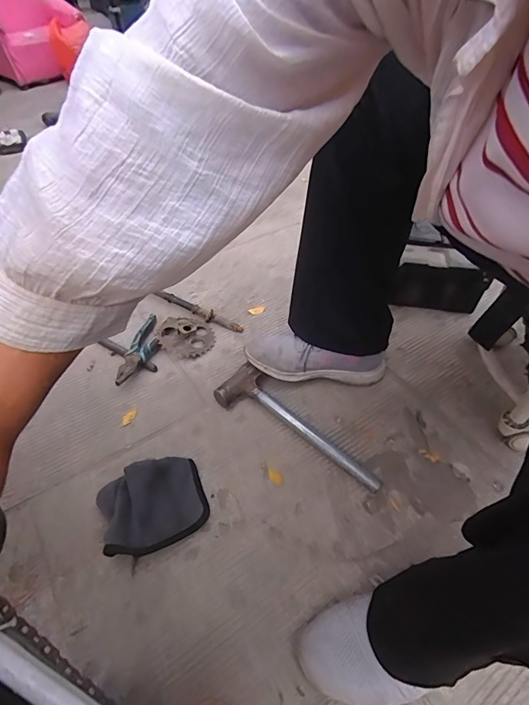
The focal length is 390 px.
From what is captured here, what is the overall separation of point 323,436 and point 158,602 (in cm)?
31.6

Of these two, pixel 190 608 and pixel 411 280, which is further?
pixel 411 280

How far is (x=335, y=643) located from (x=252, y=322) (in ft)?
1.802

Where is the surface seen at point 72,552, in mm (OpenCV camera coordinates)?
(-252, 263, 503)

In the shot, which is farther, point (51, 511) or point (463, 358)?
point (463, 358)

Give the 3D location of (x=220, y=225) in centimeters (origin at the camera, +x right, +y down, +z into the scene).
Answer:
(-2.6, -7.4, 22.6)

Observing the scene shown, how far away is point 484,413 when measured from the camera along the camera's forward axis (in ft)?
2.104

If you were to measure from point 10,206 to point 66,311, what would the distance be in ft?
0.211

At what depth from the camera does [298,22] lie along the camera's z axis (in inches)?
7.46

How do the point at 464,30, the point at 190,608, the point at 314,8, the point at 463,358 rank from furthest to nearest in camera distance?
the point at 463,358, the point at 190,608, the point at 464,30, the point at 314,8

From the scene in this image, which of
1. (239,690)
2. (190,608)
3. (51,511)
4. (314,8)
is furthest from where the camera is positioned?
(51,511)

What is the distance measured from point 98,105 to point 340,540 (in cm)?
51.7

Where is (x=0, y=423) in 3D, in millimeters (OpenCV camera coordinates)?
(-146, 39, 212)

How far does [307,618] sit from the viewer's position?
1.484ft

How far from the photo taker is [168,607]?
1.514 feet

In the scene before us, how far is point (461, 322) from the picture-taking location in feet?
2.594

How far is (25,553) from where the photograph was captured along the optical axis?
1.650 feet

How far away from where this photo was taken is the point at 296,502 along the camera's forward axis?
1.790 feet

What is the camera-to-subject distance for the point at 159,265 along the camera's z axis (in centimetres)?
21.7

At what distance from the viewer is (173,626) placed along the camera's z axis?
44.9cm

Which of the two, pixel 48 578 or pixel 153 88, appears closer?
pixel 153 88

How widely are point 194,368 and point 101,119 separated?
1.770 ft

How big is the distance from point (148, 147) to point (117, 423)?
52.1 centimetres
